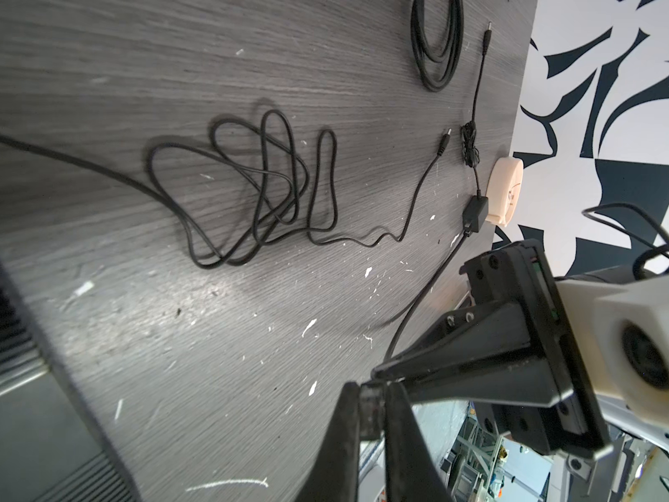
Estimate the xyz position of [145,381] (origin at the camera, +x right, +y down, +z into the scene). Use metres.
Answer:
(-0.088, 0.057, 0.148)

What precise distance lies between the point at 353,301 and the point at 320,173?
119 mm

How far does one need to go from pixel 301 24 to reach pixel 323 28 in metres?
0.016

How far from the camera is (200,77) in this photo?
0.421 ft

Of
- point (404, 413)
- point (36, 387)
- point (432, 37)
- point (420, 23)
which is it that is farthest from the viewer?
point (432, 37)

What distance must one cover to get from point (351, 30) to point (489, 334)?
0.625 ft

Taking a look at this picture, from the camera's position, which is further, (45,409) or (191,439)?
(191,439)

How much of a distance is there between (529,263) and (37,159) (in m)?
0.203

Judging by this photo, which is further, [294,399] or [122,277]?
[294,399]

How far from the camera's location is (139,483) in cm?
16.0

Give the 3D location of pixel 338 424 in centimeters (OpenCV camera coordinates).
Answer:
(0.2, 4.2, 7.4)

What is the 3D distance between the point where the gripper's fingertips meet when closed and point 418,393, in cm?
4.7

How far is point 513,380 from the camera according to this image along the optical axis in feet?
0.401

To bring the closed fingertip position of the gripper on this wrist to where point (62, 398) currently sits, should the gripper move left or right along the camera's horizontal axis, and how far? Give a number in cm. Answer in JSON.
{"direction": "left", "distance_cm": 9.8}

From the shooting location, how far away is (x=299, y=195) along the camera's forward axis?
0.581 ft

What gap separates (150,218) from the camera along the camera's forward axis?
13.0 centimetres

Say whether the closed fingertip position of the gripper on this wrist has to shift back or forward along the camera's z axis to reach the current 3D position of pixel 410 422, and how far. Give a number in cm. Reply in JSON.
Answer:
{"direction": "back", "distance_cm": 2.2}

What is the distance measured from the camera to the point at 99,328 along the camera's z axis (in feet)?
0.423

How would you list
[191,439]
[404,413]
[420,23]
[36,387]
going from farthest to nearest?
1. [420,23]
2. [191,439]
3. [36,387]
4. [404,413]

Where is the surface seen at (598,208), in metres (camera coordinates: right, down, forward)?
(0.540, -0.080, 0.508)

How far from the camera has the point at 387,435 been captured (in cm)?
7.2

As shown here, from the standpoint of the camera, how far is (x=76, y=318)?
12.3cm

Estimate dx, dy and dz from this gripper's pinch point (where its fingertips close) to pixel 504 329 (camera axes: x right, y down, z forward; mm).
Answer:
(71, -11, 33)

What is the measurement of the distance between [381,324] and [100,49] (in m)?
0.285

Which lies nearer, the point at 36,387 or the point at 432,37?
the point at 36,387

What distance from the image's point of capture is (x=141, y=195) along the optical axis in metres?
0.126
